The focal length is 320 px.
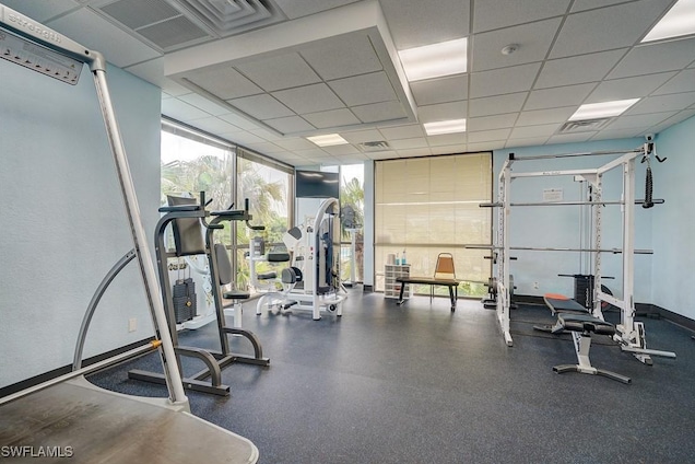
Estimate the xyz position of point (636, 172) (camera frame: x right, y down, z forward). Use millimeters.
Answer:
(4667, -961, 5148)

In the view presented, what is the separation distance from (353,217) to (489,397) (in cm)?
463

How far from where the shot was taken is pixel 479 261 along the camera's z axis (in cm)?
603

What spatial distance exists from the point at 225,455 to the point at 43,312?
2.29m

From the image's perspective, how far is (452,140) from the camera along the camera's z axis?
17.4 ft

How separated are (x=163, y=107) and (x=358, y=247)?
4.54 m

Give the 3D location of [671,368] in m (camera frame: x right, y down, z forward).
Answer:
(3.04, 1.27, 2.99)

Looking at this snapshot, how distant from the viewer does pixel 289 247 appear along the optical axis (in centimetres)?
545

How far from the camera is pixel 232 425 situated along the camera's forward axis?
2.05 metres

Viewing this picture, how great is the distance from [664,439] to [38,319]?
4.45m

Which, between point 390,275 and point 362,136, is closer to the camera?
point 362,136

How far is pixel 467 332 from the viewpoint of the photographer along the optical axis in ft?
13.2

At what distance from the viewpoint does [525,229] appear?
225 inches

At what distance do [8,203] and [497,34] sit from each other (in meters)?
3.90

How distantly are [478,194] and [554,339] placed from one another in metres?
2.98

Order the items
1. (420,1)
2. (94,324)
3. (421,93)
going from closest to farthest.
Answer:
(420,1)
(94,324)
(421,93)

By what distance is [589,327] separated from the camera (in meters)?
2.84

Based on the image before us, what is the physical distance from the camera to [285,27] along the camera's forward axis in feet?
8.00

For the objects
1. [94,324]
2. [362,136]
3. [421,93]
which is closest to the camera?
[94,324]

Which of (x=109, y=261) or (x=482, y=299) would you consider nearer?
(x=109, y=261)

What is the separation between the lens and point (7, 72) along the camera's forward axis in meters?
2.34

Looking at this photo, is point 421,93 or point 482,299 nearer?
point 421,93

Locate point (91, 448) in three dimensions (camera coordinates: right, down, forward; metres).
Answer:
(-1.13, 0.95, 1.41)
